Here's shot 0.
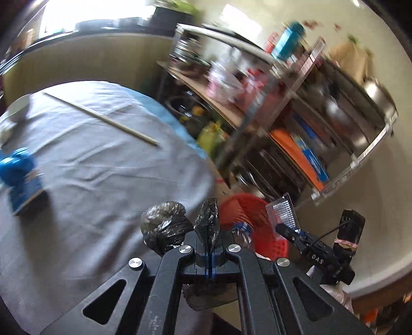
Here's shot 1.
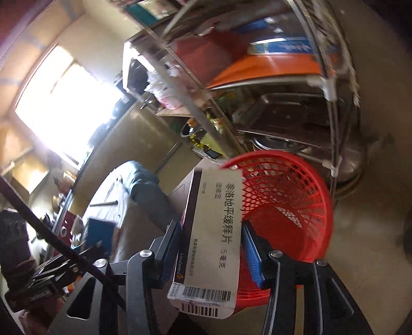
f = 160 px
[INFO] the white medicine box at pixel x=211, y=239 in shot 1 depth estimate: 10.5 cm
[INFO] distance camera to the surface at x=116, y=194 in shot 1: 44.3 cm
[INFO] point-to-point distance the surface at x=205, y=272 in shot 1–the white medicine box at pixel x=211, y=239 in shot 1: 2.3 cm
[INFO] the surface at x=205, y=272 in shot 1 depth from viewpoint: 9.2 cm
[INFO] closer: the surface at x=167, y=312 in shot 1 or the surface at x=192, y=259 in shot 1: the surface at x=192, y=259 in shot 1
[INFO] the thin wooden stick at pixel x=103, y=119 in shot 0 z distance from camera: 32.0 cm
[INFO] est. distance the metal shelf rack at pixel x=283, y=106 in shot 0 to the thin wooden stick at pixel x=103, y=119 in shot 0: 55.5 cm
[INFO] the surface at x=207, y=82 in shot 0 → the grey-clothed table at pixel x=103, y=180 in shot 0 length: 81.4 cm
